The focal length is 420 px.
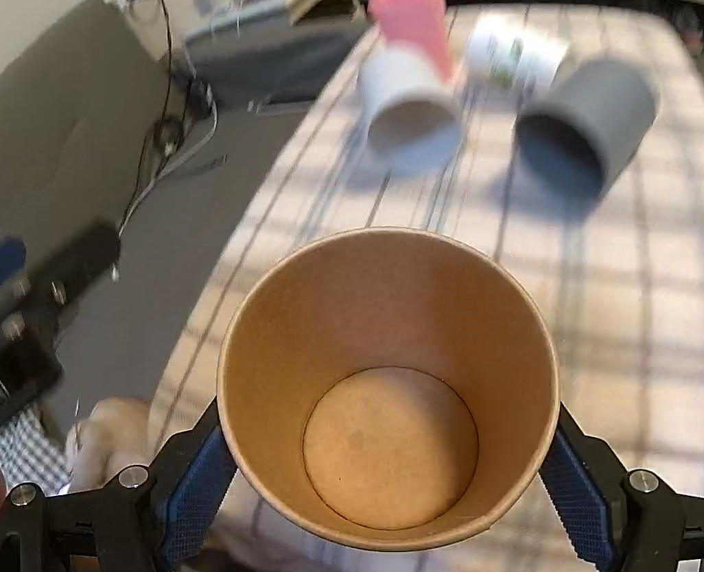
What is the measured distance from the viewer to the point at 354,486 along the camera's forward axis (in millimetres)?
126

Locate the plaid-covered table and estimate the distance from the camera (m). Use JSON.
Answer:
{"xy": [629, 313], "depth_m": 0.195}

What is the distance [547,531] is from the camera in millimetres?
155

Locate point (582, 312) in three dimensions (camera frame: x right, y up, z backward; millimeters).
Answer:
(126, -15, -207)

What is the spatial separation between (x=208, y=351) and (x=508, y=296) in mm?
230

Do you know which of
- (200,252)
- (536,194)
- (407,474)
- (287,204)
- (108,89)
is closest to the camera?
(407,474)

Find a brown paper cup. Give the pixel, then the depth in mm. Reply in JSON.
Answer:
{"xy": [390, 388], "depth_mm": 145}

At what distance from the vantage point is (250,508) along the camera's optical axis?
0.684 feet

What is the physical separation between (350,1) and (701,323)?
146.0 centimetres

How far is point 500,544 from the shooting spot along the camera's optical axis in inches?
6.28

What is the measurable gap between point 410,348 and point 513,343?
42 mm

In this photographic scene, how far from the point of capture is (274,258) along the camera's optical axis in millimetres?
308

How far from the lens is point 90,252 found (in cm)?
12.8

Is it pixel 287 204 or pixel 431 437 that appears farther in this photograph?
pixel 287 204

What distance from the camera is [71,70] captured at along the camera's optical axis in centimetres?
67.1

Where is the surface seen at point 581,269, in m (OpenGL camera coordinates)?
(0.133, 0.010, -0.221)

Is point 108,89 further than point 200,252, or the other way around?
point 108,89

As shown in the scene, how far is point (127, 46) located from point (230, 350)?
1016 millimetres

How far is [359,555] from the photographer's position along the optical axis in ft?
0.584
